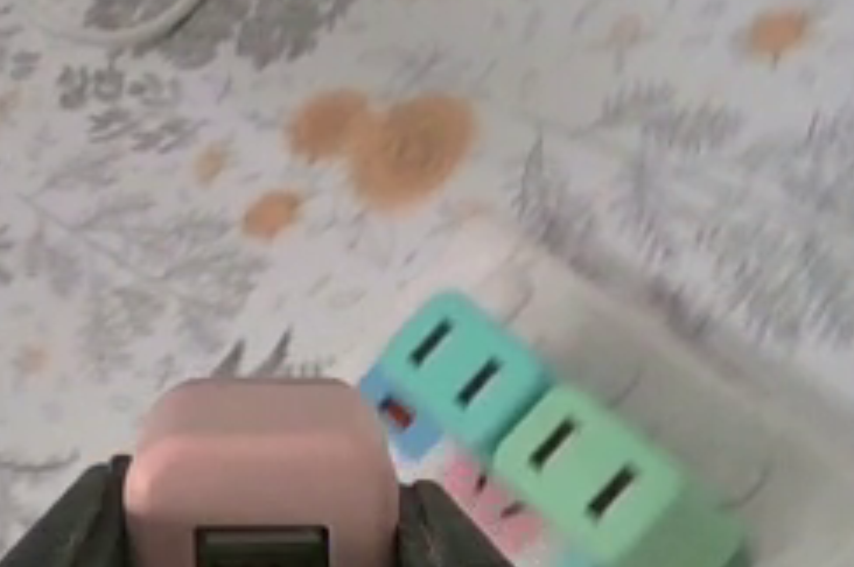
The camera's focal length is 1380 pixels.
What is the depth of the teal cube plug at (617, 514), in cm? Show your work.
Real span ≈ 2.5 cm
Opposite edges: (586, 552), (668, 456)
Span in pixels = √((668 - 586)² + (552 - 456)²) = 126 px
Distance = focal length × real span / span in pixels = 1380 × 2.5 / 126 = 27.4 cm
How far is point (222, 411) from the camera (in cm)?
13.8
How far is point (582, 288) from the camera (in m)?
0.36
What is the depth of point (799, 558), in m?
0.29
